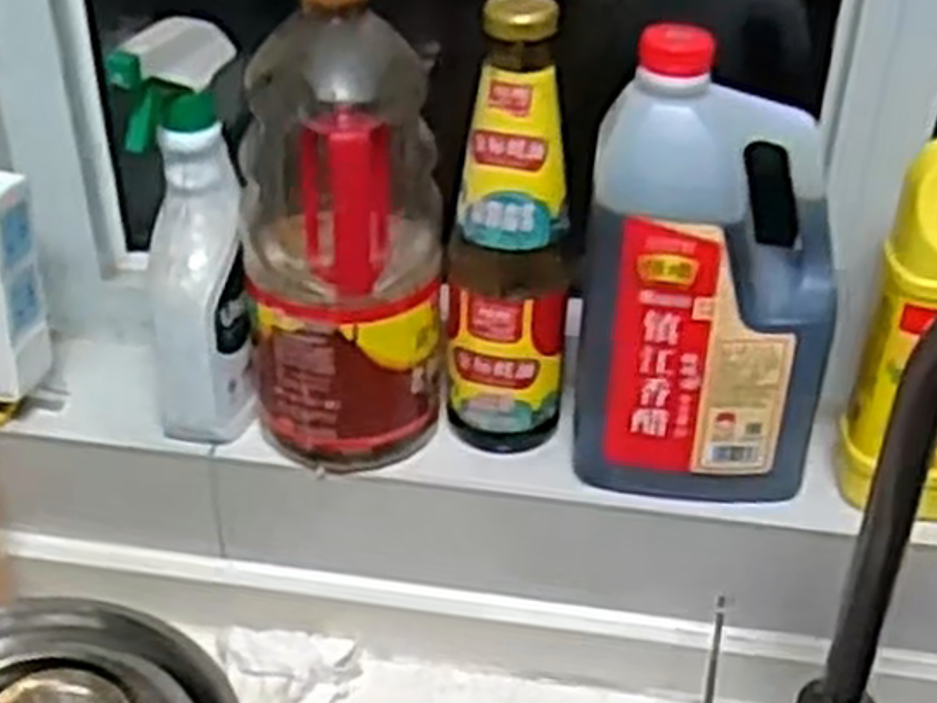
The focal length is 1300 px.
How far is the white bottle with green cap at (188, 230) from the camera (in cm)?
72.6
